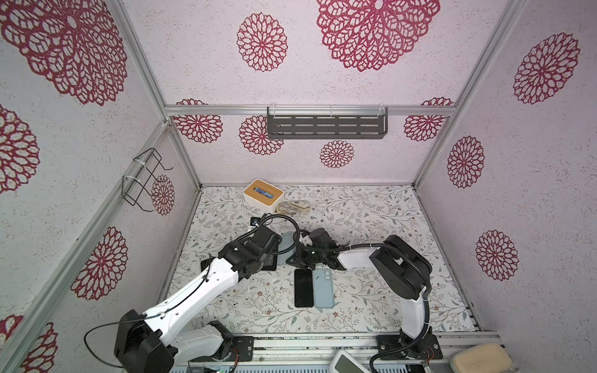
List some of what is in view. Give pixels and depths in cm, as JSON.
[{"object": "black phone with screen", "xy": [304, 290], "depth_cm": 87.1}, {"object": "black wire rack", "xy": [132, 187], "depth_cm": 73.9}, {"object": "white tissue box wooden lid", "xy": [259, 194], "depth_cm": 112.0}]
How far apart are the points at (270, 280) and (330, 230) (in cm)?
34.8
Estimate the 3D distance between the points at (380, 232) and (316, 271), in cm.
35.7
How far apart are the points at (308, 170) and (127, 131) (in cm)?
77.4
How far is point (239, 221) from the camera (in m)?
1.095
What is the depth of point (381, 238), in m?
1.035
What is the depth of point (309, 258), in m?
0.842
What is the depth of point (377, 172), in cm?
124.5
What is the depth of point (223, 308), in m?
0.844
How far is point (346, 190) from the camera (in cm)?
121.9
